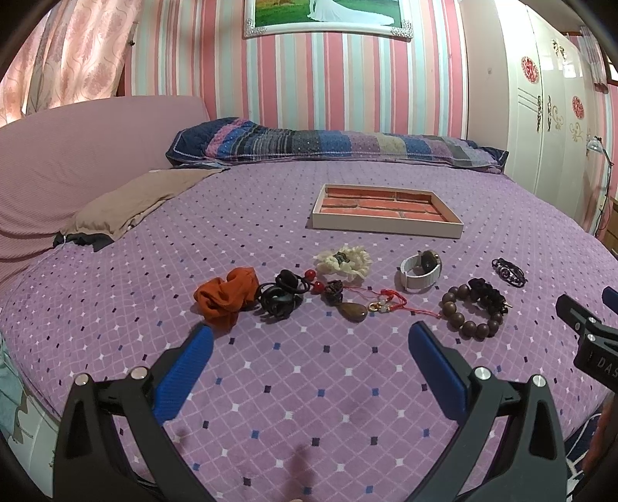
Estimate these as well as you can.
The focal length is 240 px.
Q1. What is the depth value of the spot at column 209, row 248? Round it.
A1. 41 centimetres.

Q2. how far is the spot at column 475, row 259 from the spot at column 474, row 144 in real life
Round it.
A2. 166 centimetres.

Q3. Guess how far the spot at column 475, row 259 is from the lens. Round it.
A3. 37 centimetres.

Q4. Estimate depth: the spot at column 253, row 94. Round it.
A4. 157 centimetres.

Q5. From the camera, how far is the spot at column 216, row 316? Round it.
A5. 23 centimetres.

